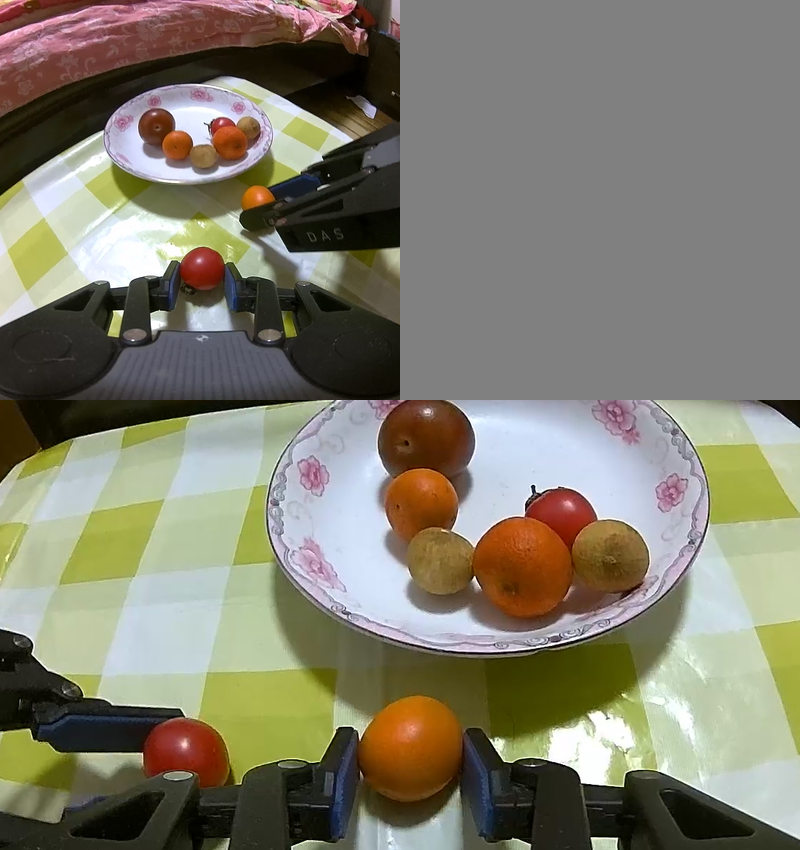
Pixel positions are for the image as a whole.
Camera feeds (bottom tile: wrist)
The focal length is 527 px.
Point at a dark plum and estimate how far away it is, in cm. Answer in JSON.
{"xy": [424, 435], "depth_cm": 20.7}
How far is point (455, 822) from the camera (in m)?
0.15
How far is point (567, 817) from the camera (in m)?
0.08
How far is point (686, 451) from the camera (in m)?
0.19
